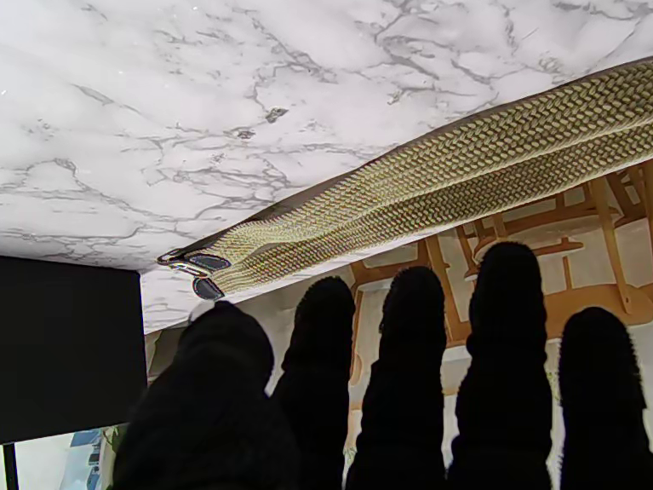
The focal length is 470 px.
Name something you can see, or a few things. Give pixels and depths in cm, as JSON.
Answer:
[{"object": "black box", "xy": [14, 351], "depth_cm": 39.1}, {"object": "folded belt", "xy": [466, 175], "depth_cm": 29.0}]

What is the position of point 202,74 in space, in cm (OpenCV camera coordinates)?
(-5.3, -7.4, 22.2)

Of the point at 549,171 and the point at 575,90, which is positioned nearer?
the point at 575,90

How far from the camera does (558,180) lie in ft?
1.040

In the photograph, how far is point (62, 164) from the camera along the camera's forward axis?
0.932 feet

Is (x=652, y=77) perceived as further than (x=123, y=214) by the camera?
No

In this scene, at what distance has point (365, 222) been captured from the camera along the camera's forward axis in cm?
37.6

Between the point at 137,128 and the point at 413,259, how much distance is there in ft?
1.546

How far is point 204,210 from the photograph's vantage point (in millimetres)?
367

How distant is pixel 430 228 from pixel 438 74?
0.158 m

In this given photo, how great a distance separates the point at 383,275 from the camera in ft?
2.256

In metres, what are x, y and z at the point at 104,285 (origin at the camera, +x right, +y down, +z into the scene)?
(-0.204, 0.039, 0.463)

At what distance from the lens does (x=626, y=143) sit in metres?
0.280

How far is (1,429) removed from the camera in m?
0.366

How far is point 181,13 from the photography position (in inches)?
7.44

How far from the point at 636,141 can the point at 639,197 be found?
0.325 m

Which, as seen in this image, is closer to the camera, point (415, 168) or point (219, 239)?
point (415, 168)

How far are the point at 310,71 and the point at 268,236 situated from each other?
190mm
